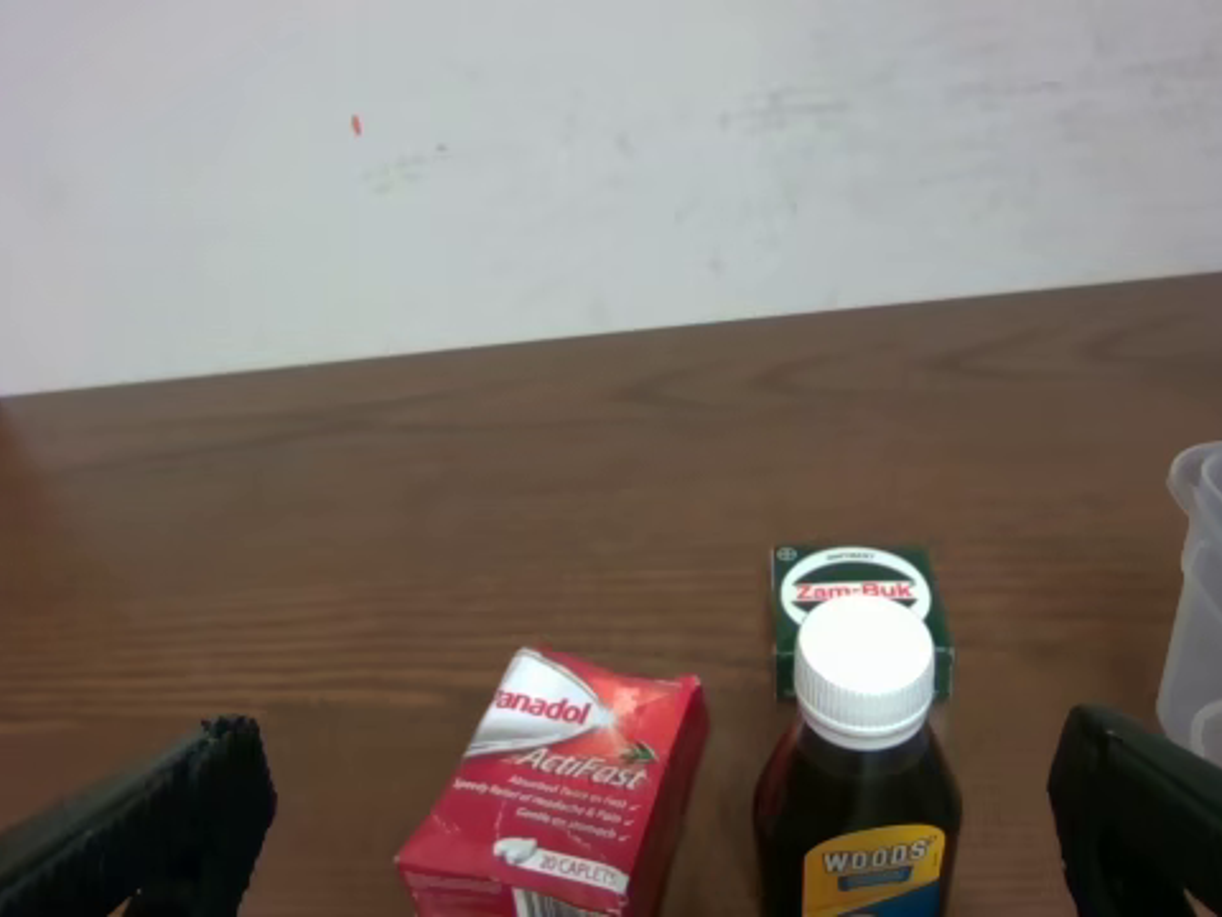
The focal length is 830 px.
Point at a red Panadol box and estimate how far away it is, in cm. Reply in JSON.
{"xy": [546, 839], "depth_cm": 23.5}
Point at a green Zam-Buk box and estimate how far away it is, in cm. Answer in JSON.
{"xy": [818, 574], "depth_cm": 32.8}
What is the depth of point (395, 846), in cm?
27.9
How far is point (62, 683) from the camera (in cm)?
36.8
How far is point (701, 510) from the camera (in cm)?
42.1
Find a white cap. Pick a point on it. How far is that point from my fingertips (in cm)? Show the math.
Where the fingertips would meet: at (632, 753), depth ~ 9.5 cm
White cap: at (864, 663), depth ~ 17.7 cm
Ahead = object depth - fingertip depth = 17.7 - 9.5 = 8.2 cm
Right of the fingertips ~ 4.9 cm
Down from the fingertips ~ 1.0 cm
Distance = sqrt(ahead**2 + right**2 + down**2) = sqrt(8.2**2 + 4.9**2 + 1.0**2) = 9.6 cm
